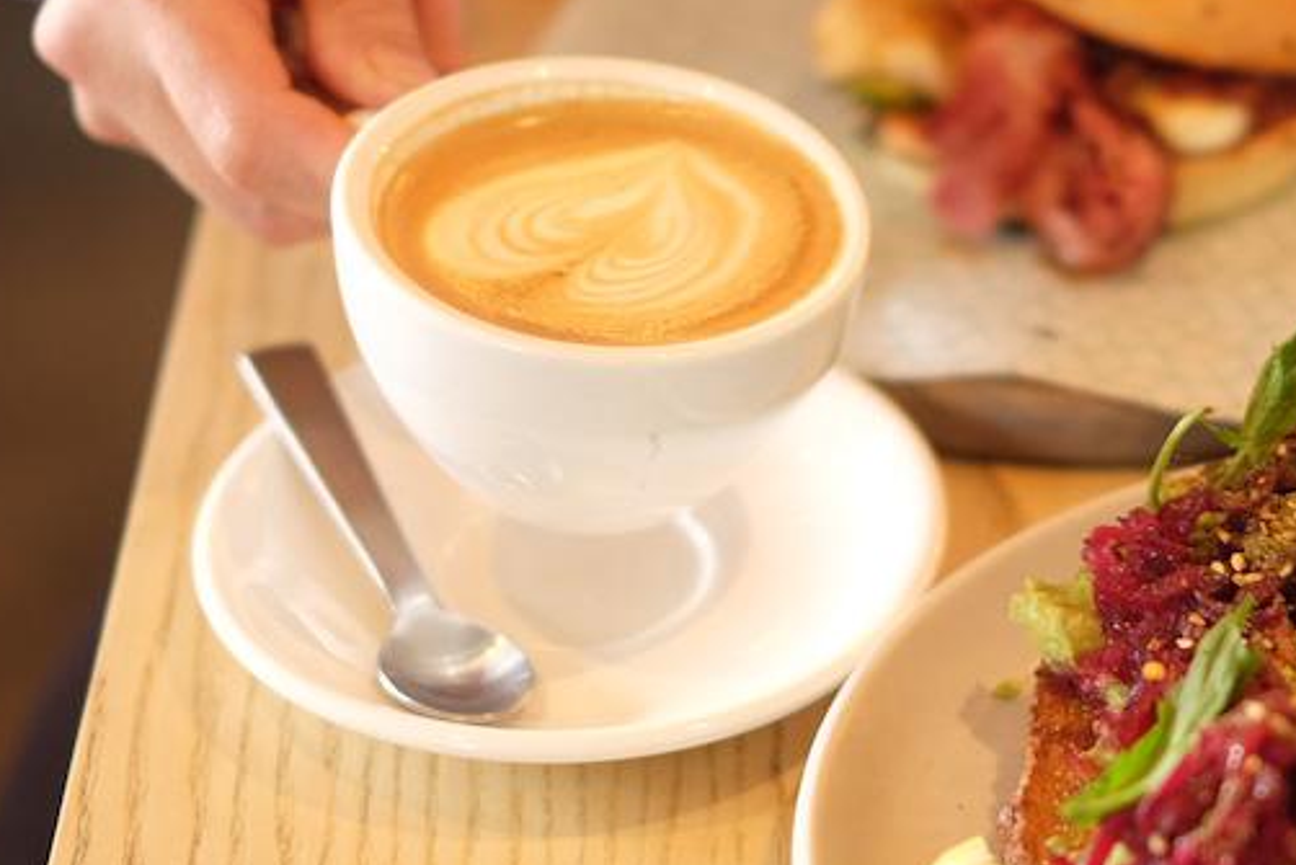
Okay, and how long is the white saucer? In inches, please. Number only.
Answer: 5.6
Please report the distance between the lens and the burger sandwich. In inches, please. Number only.
Answer: 34.0
